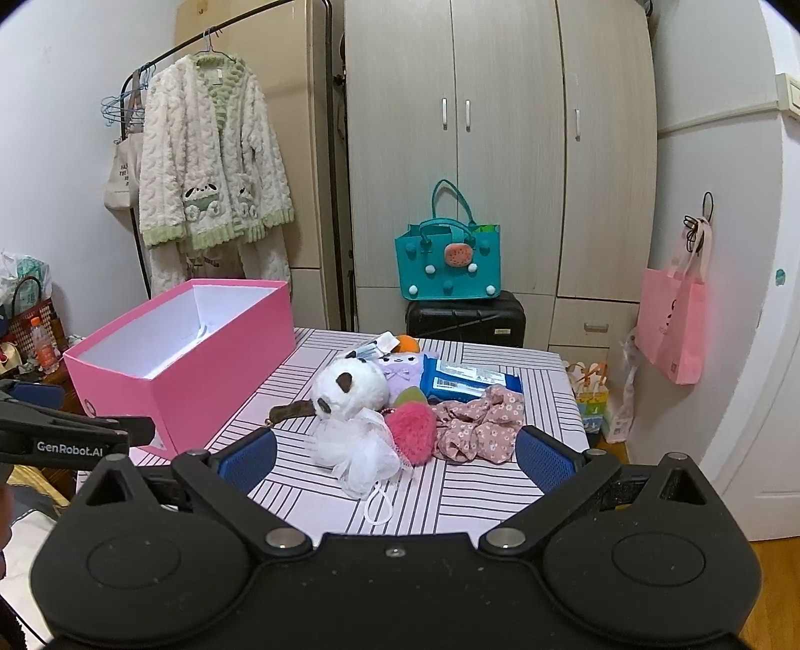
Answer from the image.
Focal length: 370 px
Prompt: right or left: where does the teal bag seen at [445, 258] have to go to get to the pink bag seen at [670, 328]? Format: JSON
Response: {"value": "right"}

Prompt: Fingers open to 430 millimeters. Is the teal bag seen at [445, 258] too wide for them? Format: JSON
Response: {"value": false}

